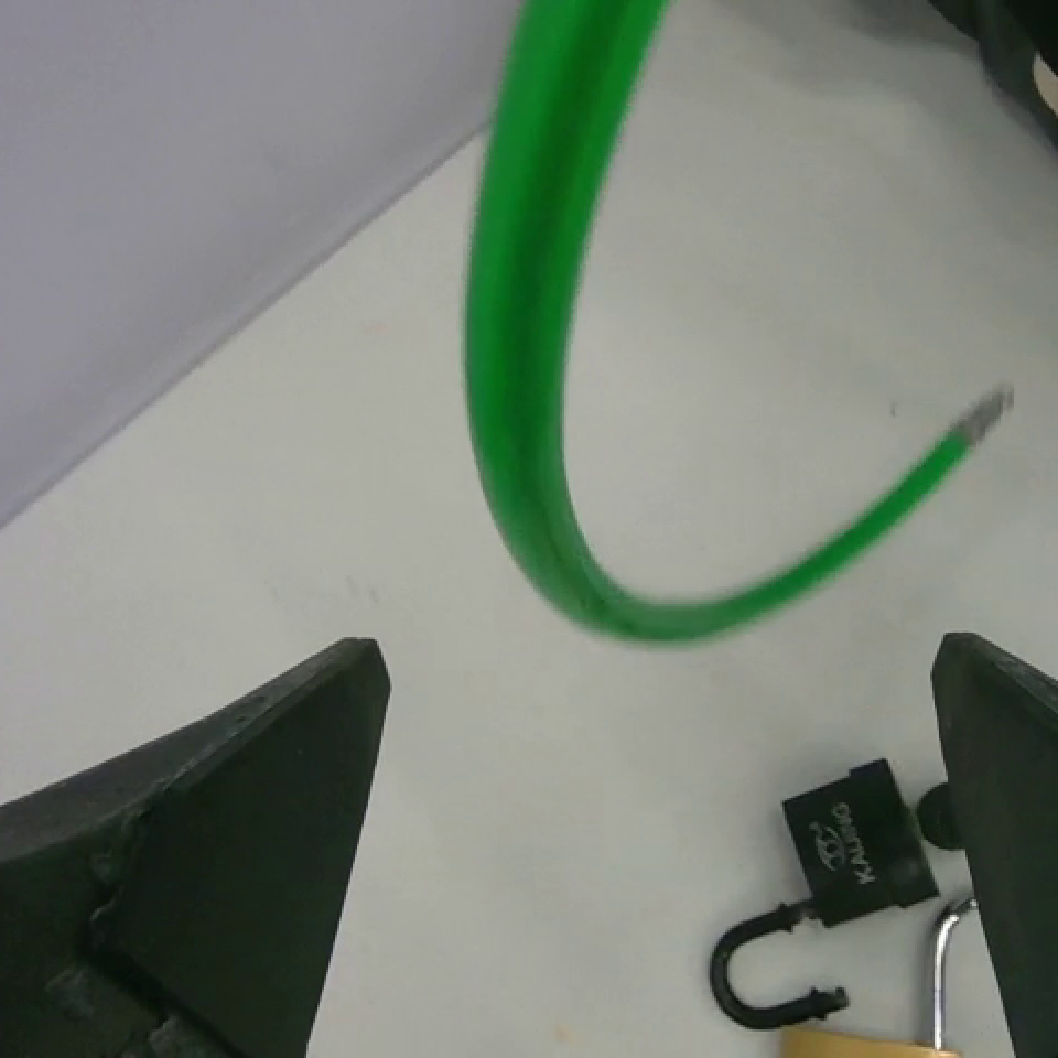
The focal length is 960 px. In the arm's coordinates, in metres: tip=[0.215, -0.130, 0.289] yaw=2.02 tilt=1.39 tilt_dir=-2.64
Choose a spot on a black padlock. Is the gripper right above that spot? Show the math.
Black padlock: pixel (847, 816)
Spot straight below the gripper: (838, 888)
Error right in the picture ≈ 0.006 m
Error up in the picture ≈ 0.027 m
Picture right, in the arm's axes = (cos(yaw), sin(yaw)) = (cos(2.02), sin(2.02)) = (-0.434, 0.901)
Picture up, in the arm's axes = (-sin(yaw), cos(yaw)) = (-0.901, -0.434)
Move = error right · picture right + error up · picture up = 0.006 · (-0.434, 0.901) + 0.027 · (-0.901, -0.434) = (-0.027, -0.006) m
New position = tip + move = (0.215, -0.130) + (-0.027, -0.006) = (0.188, -0.136) m
Distance to move = √((-0.027)² + (-0.006)²) = 0.028 m
Lined up (within 0.02 m)? 0.028 ≥ 0.02, so no
